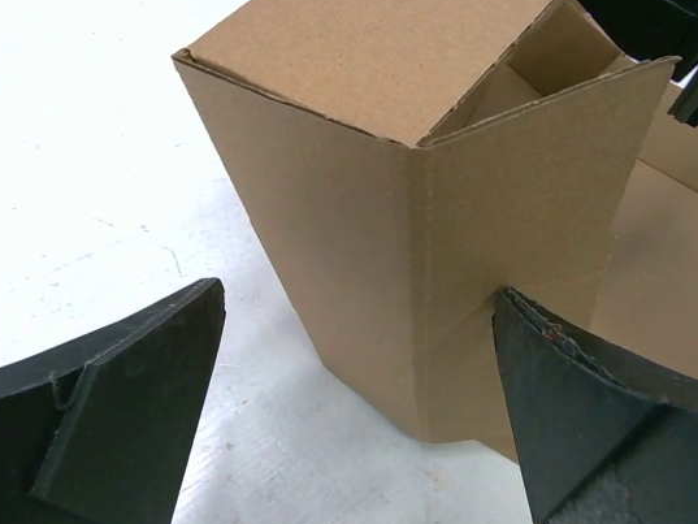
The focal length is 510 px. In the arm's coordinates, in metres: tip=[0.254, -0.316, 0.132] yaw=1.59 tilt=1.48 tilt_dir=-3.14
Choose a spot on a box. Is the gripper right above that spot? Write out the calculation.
Box: pixel (417, 113)
Where the gripper would land: (355, 294)
Gap right in the picture ≈ 0.000 m
Gap up in the picture ≈ 0.009 m
Picture right, in the arm's axes = (cos(yaw), sin(yaw)) = (cos(1.59), sin(1.59)) = (-0.019, 1.000)
Picture up, in the arm's axes = (-sin(yaw), cos(yaw)) = (-1.000, -0.019)
Move = gap right · picture right + gap up · picture up = 0.000 · (-0.019, 1.000) + 0.009 · (-1.000, -0.019) = (-0.009, 0.000) m
Target = tip + move = (0.254, -0.316) + (-0.009, 0.000) = (0.245, -0.316) m
Length of the move = √((-0.009)² + 0.000²) = 0.009 m
Lined up (within 0.02 m)? 0.009 < 0.02, so yes
